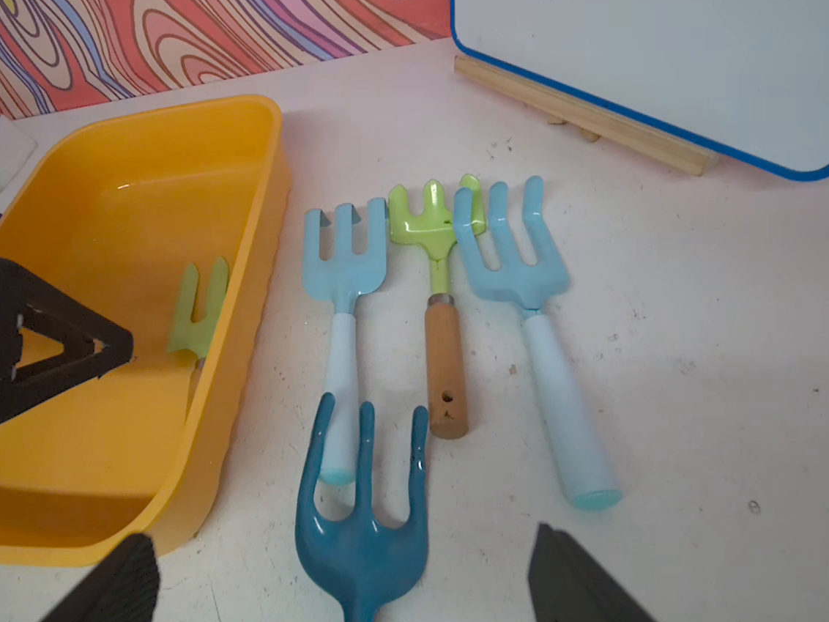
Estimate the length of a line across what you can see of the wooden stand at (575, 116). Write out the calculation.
Actual size ≈ 21.8 cm
Edges: (454, 69), (708, 168)
Apparent size = √((708 - 454)² + (168 - 69)²) = 273 px
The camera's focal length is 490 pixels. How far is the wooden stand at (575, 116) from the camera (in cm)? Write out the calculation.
Depth = focal length × actual size / apparent size = 490 × 21.8 / 273 = 39.1 cm
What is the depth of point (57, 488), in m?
0.340
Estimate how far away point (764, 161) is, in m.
0.293
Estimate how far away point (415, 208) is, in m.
0.410
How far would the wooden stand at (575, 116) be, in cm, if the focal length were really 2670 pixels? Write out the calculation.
Depth = focal length × actual size / apparent size = 2670 × 21.8 / 273 = 213.2 cm
